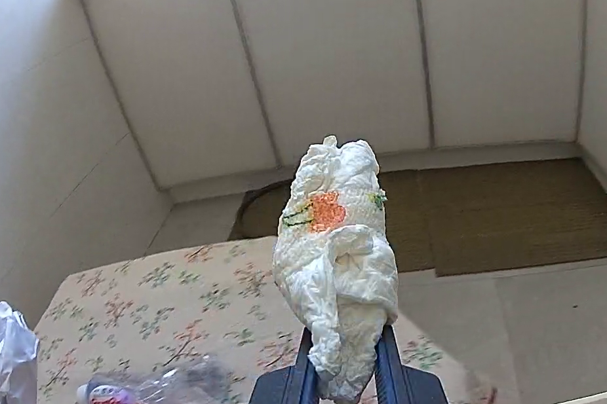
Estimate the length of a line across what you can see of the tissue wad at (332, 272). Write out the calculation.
Actual size: about 3.8 cm
Edges: (275, 282), (396, 262)
Size in pixels = sqrt((396 - 275)^2 + (282 - 262)^2) = 123 px
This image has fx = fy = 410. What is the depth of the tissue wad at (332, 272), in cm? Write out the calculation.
Depth = focal length * actual size / size in pixels = 410 * 3.8 / 123 = 12.7 cm
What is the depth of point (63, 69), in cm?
70.5
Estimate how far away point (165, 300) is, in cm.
47.5
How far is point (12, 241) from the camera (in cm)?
58.1
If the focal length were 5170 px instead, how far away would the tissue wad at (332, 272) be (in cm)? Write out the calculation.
Depth = focal length * actual size / size in pixels = 5170 * 3.8 / 123 = 159.7 cm
